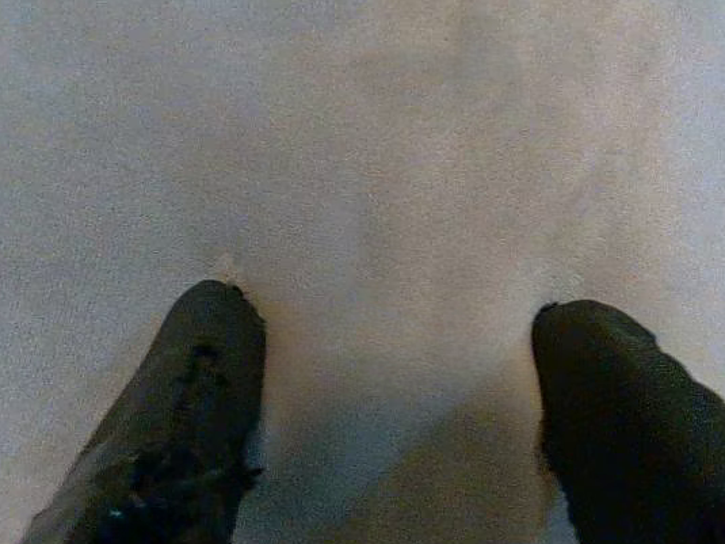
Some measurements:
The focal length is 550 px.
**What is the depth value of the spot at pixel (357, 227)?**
roughly 10.3 cm

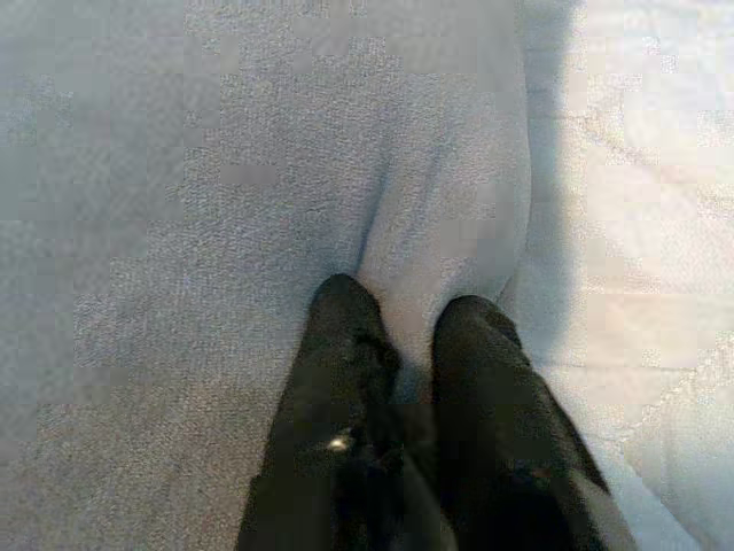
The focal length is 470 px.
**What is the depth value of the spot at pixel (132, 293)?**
roughly 8.2 cm

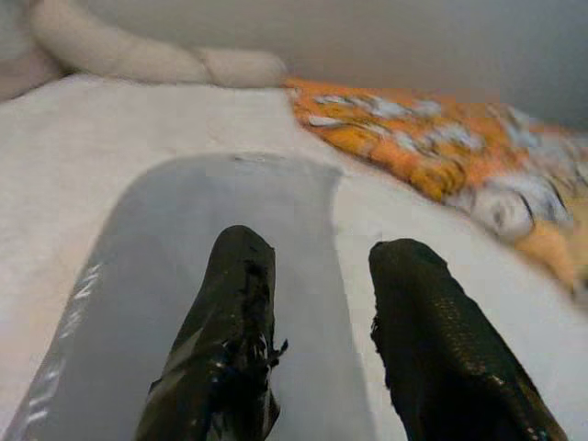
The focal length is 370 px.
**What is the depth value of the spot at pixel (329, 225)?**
roughly 38.3 cm

